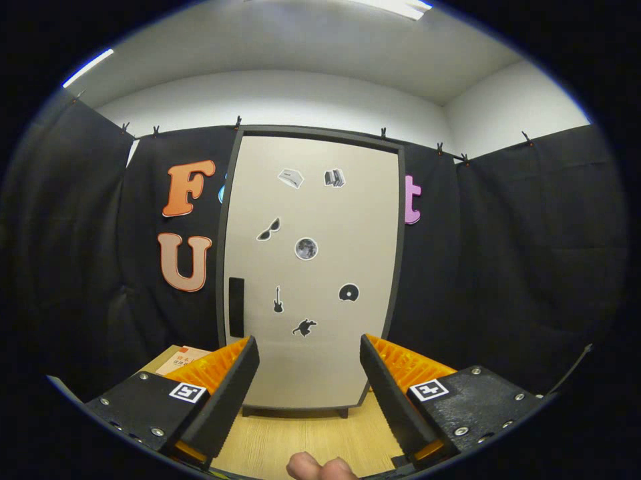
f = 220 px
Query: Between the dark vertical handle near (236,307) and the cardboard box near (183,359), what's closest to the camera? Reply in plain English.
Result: The dark vertical handle is closer.
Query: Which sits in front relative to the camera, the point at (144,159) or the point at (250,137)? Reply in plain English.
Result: The point at (250,137) sits closer.
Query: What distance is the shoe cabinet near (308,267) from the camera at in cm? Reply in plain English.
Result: Estimated at 43.4 centimetres.
